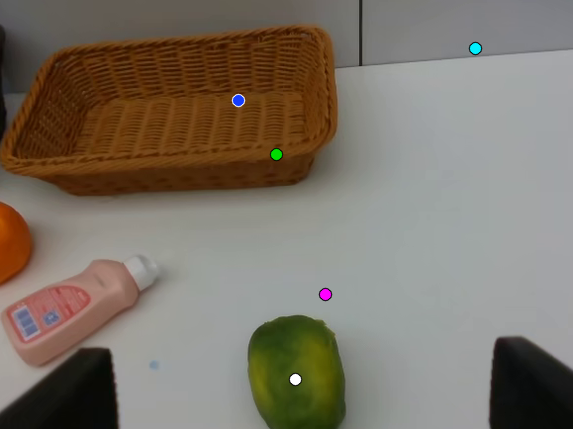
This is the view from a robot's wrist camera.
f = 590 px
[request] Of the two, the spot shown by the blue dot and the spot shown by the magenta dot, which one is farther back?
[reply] The spot shown by the blue dot
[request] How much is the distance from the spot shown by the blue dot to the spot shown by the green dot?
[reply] 7.7 inches
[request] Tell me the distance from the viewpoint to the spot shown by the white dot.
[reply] 14.0 inches
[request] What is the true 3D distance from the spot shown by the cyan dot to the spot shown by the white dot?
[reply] 18.8 inches
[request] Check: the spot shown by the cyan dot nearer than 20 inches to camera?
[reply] No
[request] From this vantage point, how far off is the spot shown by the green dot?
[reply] 19.3 inches
